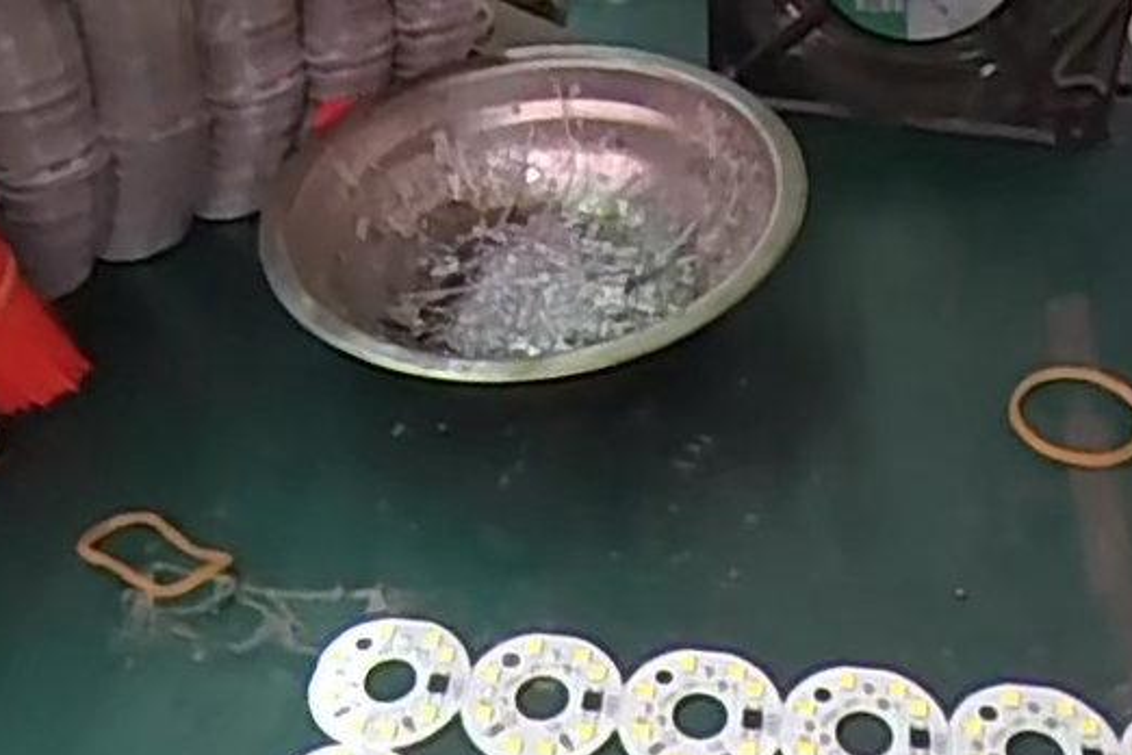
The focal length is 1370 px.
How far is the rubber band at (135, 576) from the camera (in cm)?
29.9
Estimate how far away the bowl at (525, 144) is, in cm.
34.3
